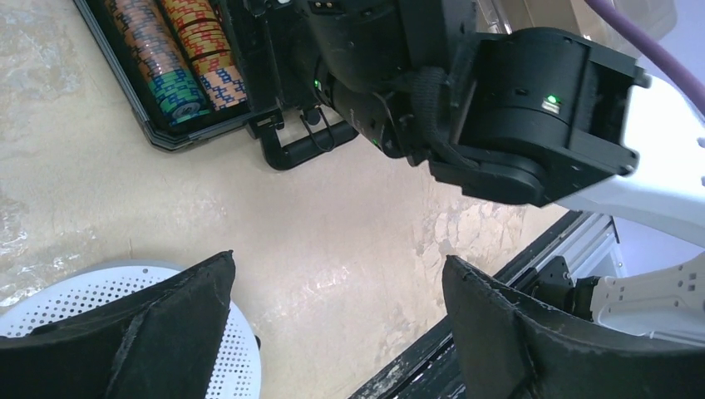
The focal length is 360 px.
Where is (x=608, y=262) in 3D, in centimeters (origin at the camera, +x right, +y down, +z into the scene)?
(51.2, 12.2, 72.2)

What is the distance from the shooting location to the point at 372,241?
452 millimetres

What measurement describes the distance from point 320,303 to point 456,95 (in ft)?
1.01

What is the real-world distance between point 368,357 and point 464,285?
36.1cm

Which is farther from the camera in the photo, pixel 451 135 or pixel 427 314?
pixel 427 314

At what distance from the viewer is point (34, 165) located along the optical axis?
29.1 centimetres

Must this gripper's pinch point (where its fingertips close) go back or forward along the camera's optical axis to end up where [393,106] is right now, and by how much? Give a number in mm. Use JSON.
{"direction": "forward", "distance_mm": 33}

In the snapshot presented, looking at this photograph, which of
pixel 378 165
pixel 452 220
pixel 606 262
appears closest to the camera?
pixel 378 165

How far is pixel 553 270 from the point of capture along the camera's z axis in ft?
2.04

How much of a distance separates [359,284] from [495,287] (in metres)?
0.34

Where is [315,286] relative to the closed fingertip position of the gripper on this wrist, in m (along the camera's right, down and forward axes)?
(-0.041, 0.072, 0.260)

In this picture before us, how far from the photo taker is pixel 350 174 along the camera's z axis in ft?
1.45

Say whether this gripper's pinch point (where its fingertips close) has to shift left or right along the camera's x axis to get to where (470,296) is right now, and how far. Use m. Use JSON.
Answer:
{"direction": "right", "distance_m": 0.043}

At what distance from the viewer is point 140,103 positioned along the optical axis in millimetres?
301

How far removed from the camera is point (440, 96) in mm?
163

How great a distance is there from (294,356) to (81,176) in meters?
0.27

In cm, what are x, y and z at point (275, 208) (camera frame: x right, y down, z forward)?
(-9.0, 0.6, 39.1)

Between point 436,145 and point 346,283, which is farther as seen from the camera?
point 346,283

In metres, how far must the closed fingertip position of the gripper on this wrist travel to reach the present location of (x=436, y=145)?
0.07

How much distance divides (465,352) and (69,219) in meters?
0.34

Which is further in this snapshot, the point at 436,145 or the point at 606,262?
the point at 606,262

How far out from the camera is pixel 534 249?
613mm

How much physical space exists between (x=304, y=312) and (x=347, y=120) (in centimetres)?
25.7

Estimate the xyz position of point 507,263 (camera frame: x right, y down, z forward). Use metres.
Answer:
(0.243, 0.100, 0.579)

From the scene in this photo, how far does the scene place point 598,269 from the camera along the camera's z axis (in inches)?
27.51

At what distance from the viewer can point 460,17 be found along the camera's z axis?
0.511 ft

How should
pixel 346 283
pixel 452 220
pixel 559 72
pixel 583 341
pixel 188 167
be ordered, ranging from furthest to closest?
1. pixel 452 220
2. pixel 346 283
3. pixel 188 167
4. pixel 559 72
5. pixel 583 341
